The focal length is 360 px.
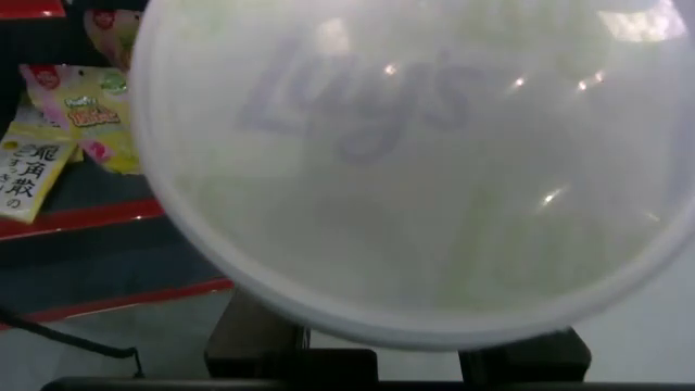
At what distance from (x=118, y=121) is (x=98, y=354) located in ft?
2.401

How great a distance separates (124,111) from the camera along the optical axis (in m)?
0.558

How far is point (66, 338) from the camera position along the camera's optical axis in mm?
957

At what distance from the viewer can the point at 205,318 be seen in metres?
1.033

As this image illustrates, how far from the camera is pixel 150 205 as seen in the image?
64.9 cm

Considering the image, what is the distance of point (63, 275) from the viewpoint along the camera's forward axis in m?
0.932

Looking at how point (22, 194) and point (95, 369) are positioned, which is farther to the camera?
point (95, 369)

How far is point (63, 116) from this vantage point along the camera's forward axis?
56.1 centimetres

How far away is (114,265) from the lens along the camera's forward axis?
95.3 centimetres

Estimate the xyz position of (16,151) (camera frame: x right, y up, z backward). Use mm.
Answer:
(-598, 79, -640)

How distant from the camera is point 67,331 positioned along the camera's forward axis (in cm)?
98.3

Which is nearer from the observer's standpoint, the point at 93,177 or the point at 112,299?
the point at 93,177

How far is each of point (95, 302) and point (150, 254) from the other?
172 mm

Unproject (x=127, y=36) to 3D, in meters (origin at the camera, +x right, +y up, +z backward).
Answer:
(-0.378, 0.275, -0.609)

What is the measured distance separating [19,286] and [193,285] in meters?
0.437

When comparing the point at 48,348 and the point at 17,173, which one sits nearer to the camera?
the point at 17,173

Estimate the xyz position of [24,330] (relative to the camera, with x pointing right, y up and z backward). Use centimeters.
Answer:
(-86.4, -36.3, -94.8)

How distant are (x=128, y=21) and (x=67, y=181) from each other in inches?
12.20

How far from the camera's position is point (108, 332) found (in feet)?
3.260

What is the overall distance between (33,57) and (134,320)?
0.712 meters

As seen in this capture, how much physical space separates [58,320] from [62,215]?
545 mm
